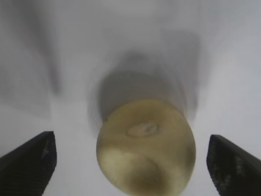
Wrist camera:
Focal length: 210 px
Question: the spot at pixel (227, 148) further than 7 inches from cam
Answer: no

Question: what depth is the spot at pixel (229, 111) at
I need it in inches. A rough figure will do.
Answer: 6 inches

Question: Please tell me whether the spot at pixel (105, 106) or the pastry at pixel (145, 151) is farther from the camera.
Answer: the spot at pixel (105, 106)

